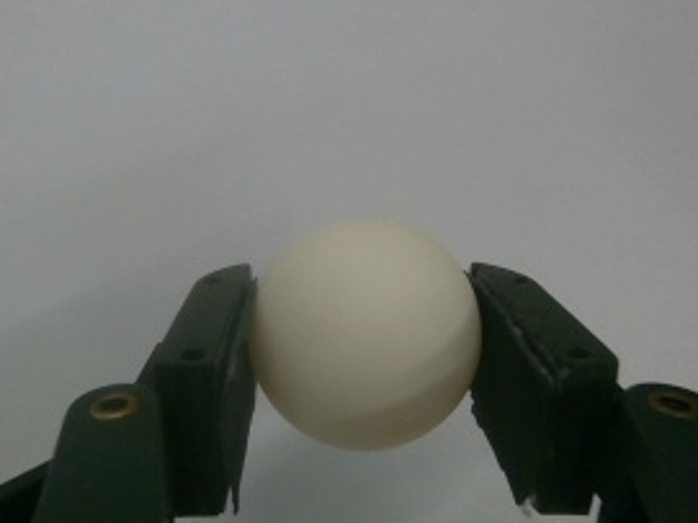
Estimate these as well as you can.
**Question:** The spot at pixel (624, 81) vs the ball @ (361, 336): how much deeper into the scene is the first in cm? Leave out the unit.
**Answer:** 22.7

**Question:** Quick one: depth of the spot at pixel (233, 117) in cm? Leave out the unit.
**Answer:** 21.9

**Question:** is the spot at pixel (312, 137) behind the spot at pixel (86, 258) depth-wise
Yes or no?
**Answer:** yes

**Question:** Which is farther away in this picture, the spot at pixel (408, 68) or the spot at pixel (369, 215)?
**Answer:** spot at pixel (408, 68)

**Question:** How far away does the spot at pixel (204, 204) sit from the point where this was shot in cm? Leave out the unit.
**Answer:** 19.3

**Question:** Find the distance between the ball @ (361, 336) and the spot at pixel (204, 204). Report lengths in cm. Leave out the unit.
**Answer:** 13.5

